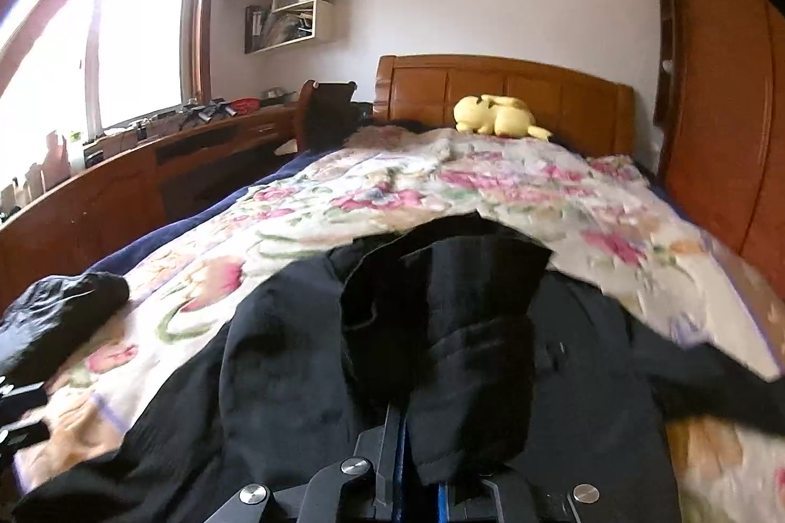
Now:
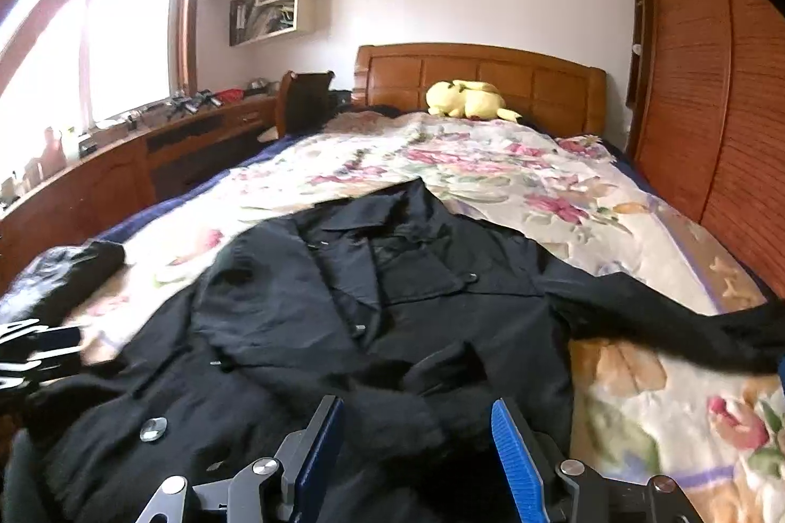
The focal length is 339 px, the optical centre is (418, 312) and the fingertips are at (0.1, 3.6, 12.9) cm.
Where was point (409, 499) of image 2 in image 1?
out of view
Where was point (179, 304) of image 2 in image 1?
[197, 381]
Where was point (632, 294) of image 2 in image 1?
[721, 372]
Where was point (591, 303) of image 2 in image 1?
[684, 383]
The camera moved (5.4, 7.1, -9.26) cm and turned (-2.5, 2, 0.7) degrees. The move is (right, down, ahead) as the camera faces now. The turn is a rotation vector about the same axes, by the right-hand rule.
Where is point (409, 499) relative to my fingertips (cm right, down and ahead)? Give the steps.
Match in image 1: out of view, so can't triangulate
Estimated depth ≈ 16.1 cm
Right of the camera ≈ -0.5 cm
Down from the camera ≈ 10.1 cm
From the fingertips = (right, down, depth) − fingertips = (-0.5, 10.1, 16.1) − (0.1, 3.6, 12.9) = (-0.6, 6.5, 3.2) cm
If I closed now, would that point be between the fingertips? no
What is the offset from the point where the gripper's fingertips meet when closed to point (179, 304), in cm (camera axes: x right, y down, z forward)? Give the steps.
Match in image 1: (197, 381)
Lens distortion: too large to triangulate
Estimated depth ≈ 26.4 cm
Right of the camera ≈ -22.8 cm
Down from the camera ≈ -0.7 cm
From the fingertips = (right, down, depth) − fingertips = (-22.8, -0.7, 26.4) − (0.1, 3.6, 12.9) = (-22.9, -4.3, 13.5) cm
If I closed now, would that point be between the fingertips? no
